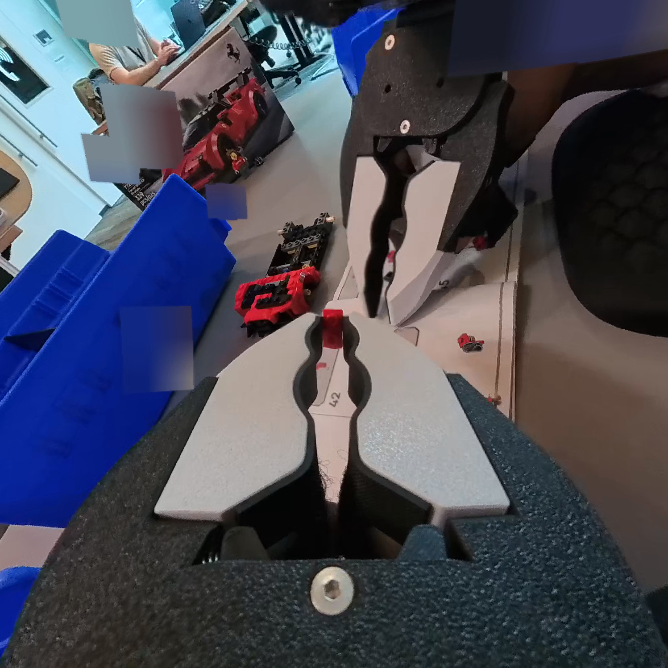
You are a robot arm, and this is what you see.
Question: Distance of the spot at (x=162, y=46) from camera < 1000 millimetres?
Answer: nope

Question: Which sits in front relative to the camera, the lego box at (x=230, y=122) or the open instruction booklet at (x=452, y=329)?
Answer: the open instruction booklet

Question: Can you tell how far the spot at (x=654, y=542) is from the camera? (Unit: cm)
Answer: ~12.0 centimetres

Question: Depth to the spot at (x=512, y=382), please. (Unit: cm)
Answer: ~17.2 centimetres

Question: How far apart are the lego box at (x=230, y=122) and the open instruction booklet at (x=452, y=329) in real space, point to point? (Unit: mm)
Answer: ~492 millimetres

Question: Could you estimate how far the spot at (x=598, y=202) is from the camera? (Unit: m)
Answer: ~0.191 metres

